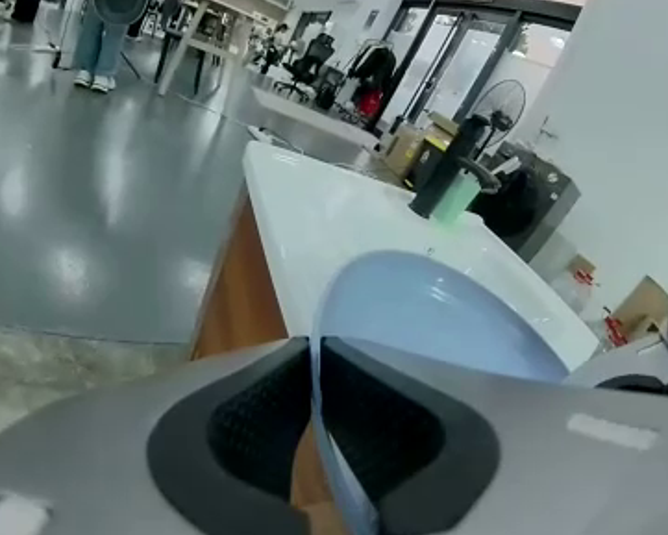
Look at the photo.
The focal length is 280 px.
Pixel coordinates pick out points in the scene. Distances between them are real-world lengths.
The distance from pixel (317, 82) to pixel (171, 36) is two hundred ninety-nine centimetres.
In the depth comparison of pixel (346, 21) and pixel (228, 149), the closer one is pixel (228, 149).
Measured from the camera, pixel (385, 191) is forty-five centimetres away.
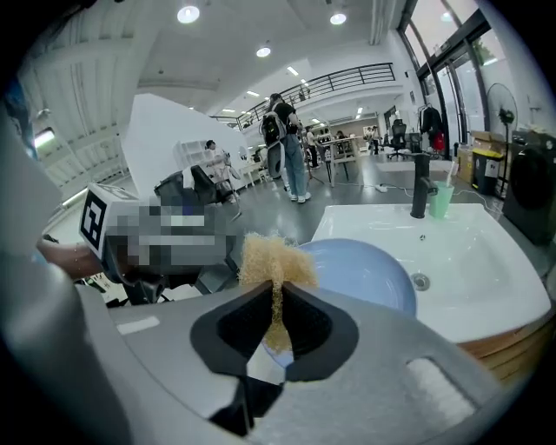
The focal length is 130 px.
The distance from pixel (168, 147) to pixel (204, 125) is one hundred forty-one centimetres.
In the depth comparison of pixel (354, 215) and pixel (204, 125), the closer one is pixel (354, 215).
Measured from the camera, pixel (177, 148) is two hundred thirty-three centimetres away.
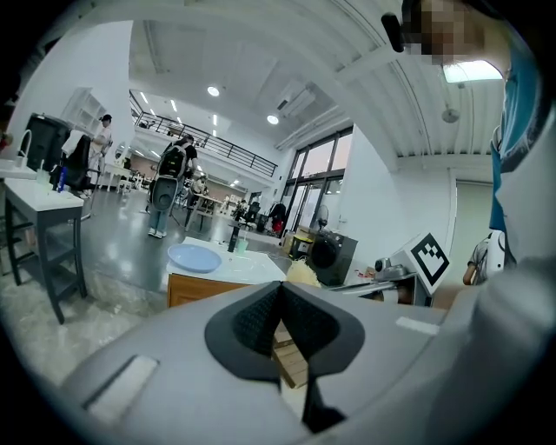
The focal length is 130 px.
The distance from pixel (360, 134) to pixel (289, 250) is three hundred forty-five centimetres.
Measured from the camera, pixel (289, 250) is three hundred seven centimetres away.
